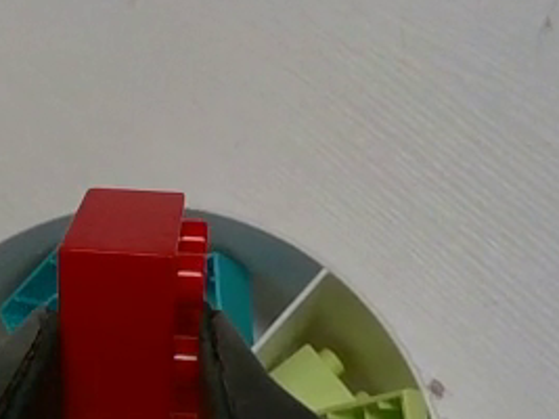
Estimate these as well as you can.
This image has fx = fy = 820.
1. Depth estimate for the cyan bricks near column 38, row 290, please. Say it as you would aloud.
Twenty-three centimetres
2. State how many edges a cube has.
A cube has 12 edges.
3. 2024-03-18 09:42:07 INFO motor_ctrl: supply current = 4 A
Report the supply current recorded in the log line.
The supply current recorded is 4 A.
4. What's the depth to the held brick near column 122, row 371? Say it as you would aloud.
Fourteen centimetres
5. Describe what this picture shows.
A red block is held between dark gripper fingers above a round, divided container with teal and yellowish-green plastic pieces in it.
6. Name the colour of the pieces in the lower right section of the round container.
Yellowish green
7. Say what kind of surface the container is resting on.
It is resting on a plain, pale grey or off-white surface.
